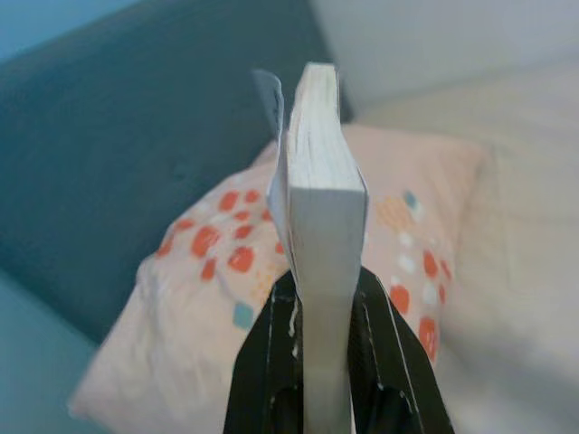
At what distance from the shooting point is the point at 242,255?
452 millimetres

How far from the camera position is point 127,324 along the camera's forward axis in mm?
431

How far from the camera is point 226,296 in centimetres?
41.9

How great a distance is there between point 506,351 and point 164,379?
1.228 ft

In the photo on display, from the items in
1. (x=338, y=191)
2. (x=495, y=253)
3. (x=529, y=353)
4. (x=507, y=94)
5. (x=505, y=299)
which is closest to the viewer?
(x=338, y=191)

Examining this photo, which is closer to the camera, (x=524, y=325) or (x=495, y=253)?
(x=524, y=325)

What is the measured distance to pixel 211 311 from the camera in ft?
1.348

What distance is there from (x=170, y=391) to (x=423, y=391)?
0.386 m

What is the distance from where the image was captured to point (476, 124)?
81.0 cm

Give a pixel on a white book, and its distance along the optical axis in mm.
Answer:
[318, 225], 73 mm

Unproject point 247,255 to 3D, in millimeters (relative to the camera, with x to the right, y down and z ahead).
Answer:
(-57, 46, 450)

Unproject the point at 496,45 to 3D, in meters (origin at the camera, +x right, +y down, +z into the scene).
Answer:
(0.483, -0.413, 0.882)

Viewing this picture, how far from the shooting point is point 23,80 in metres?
0.395

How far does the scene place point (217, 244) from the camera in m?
0.470

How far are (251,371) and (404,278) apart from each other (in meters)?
0.384

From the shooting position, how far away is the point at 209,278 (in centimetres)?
43.6

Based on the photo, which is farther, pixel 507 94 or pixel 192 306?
pixel 507 94
